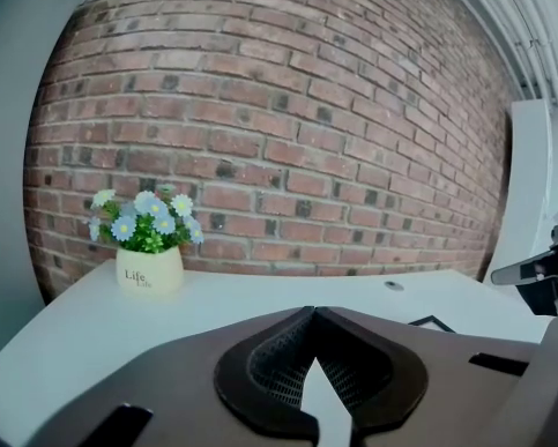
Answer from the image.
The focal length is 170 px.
### What is the distance between the camera and the spot at pixel (162, 228)? Use a full sentence.
In camera coordinates, the spot at pixel (162, 228) has a depth of 24.6 centimeters.

### Is the spot at pixel (210, 131) further away from the camera than the spot at pixel (327, 220)? Yes or no?
no

### Find the depth of the spot at pixel (386, 120). Use a full sentence.
The spot at pixel (386, 120) sits 38.6 centimeters from the camera.

